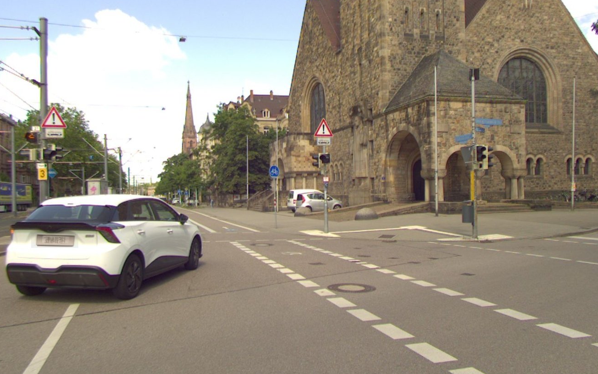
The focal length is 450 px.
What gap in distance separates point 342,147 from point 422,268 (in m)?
30.3

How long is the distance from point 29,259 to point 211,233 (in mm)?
12387

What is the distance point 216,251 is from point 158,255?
4921 mm

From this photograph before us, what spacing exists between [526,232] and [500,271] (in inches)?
369

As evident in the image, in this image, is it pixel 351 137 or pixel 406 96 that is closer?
pixel 406 96

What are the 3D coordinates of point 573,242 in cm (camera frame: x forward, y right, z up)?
(1423, 825, -162)

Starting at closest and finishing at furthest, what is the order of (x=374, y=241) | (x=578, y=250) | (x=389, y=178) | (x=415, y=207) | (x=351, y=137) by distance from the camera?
(x=578, y=250), (x=374, y=241), (x=415, y=207), (x=389, y=178), (x=351, y=137)

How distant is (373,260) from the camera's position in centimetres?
1046

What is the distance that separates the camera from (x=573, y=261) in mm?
10160

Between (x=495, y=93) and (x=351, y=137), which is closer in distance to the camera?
(x=495, y=93)

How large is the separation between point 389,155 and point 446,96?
20.5 feet

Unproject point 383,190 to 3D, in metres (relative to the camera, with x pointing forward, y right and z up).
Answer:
(32.84, 6.01, -0.26)

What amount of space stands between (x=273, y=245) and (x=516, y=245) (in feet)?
23.0

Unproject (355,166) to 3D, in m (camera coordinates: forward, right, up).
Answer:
(36.02, 4.35, 1.57)

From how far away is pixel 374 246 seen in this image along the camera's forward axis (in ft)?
43.7

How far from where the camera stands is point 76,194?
695cm

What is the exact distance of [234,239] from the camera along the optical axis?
1576 centimetres

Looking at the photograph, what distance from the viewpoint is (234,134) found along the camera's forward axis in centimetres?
5458

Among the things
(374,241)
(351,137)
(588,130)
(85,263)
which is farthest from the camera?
(588,130)

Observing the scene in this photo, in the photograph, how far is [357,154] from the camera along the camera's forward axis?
35.3 meters

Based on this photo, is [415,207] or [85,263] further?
[415,207]

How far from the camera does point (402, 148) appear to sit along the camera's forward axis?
3274 cm

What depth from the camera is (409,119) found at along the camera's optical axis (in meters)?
29.6
